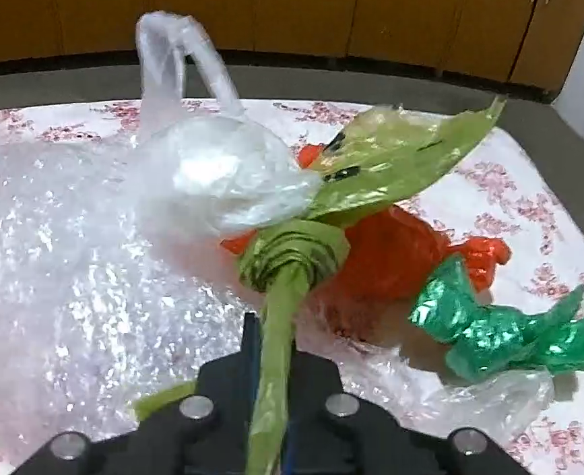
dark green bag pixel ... <506, 331>
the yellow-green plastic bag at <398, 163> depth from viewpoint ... 14.4 centimeters
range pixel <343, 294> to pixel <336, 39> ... 147.8 centimeters
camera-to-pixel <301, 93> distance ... 138.1 centimeters
